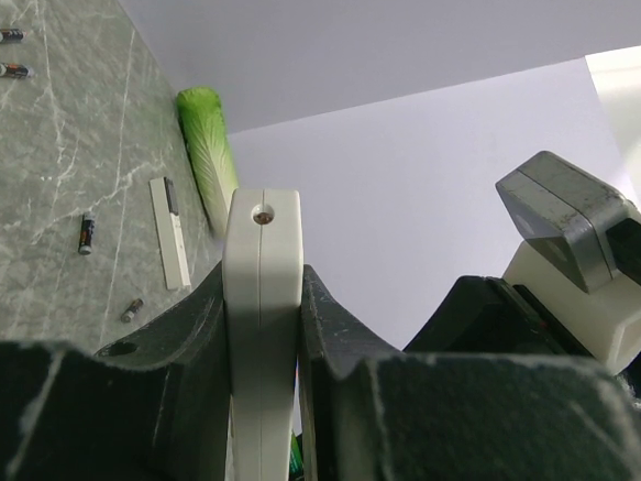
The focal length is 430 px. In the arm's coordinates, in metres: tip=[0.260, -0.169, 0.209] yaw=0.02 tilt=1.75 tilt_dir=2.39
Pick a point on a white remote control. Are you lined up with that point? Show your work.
White remote control: pixel (263, 316)
Where the gripper would land if lowered straight down: left of the image
Offset right in the image ~ 0.005 m
Offset up in the image ~ -0.038 m
Image right, in the arm's axes = (cos(yaw), sin(yaw)) = (cos(0.02), sin(0.02)) = (1.000, 0.020)
Image up, in the arm's axes = (-sin(yaw), cos(yaw)) = (-0.020, 1.000)
Move = offset right * image right + offset up * image up = 0.005 * (1.000, 0.020) + (-0.038) * (-0.020, 1.000) = (0.006, -0.038) m
Target = tip + move = (0.260, -0.169) + (0.006, -0.038) = (0.266, -0.207) m
Distance to move = sqrt(0.006**2 + (-0.038)**2) = 0.038 m
Lined up (within 0.02 m)? 0.038 >= 0.02, so no
